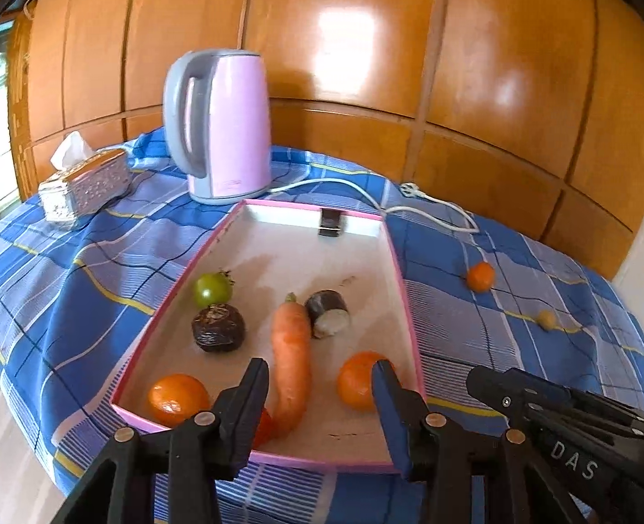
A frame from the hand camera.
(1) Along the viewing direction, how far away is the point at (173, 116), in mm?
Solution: 273
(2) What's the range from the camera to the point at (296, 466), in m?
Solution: 0.117
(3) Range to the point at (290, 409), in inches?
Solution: 5.7
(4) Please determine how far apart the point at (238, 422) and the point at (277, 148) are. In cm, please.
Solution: 55.9
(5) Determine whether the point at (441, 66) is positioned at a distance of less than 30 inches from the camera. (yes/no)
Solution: Yes
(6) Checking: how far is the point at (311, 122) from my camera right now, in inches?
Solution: 20.7
